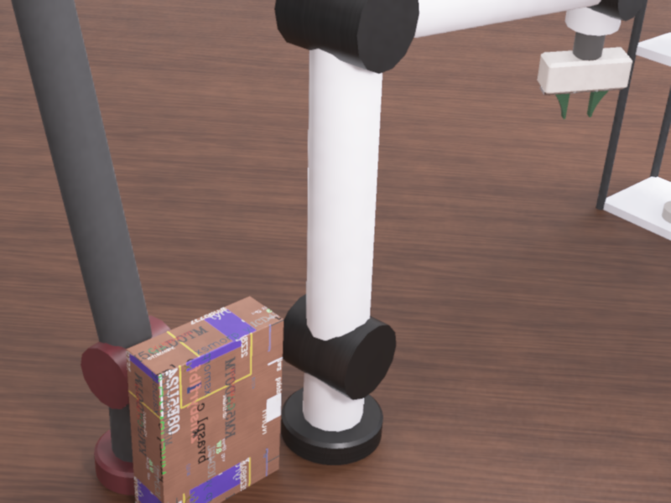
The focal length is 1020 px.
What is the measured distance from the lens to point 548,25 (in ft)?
9.304

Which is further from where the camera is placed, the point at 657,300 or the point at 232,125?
the point at 232,125

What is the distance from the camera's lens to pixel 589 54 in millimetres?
1446

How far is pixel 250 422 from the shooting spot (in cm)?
116.9

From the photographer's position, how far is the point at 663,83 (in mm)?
2485

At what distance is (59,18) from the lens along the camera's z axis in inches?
38.85

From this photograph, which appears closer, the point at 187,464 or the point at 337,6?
the point at 337,6

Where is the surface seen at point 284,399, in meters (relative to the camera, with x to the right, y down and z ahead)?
(-0.068, 0.197, 1.362)

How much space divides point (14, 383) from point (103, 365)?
305 mm

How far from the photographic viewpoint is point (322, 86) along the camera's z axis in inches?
40.51

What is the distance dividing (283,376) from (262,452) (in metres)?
0.207

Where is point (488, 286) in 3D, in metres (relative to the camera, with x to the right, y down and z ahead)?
(0.245, 0.056, 1.636)

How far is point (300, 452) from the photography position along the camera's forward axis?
49.49 inches

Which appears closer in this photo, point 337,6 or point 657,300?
point 337,6

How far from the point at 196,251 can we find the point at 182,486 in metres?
0.613

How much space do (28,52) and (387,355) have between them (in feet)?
1.764

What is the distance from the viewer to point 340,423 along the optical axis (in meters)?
1.254
